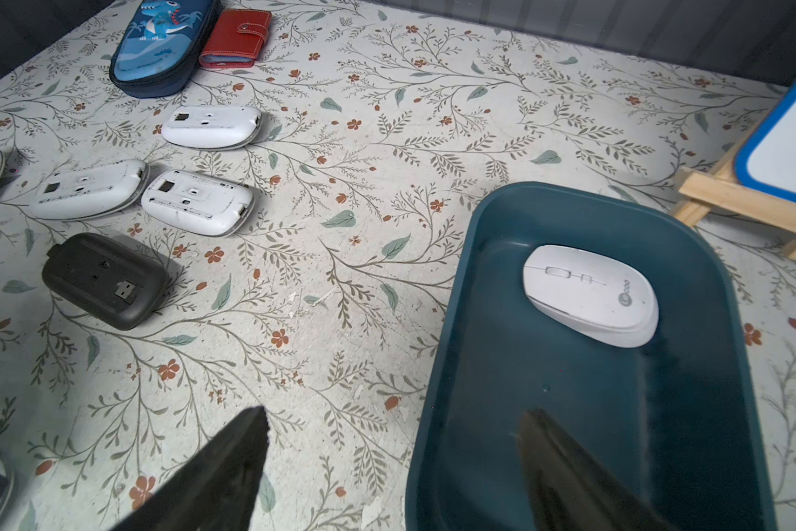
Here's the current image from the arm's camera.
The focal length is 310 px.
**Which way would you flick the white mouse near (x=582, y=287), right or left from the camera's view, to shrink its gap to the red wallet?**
Left.

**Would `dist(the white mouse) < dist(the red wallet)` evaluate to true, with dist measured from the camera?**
Yes.

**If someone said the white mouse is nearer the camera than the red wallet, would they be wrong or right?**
Right.

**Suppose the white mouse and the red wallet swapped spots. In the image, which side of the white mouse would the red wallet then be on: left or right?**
Right.

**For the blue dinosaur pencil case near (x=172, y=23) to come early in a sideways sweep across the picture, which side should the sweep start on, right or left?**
Left.

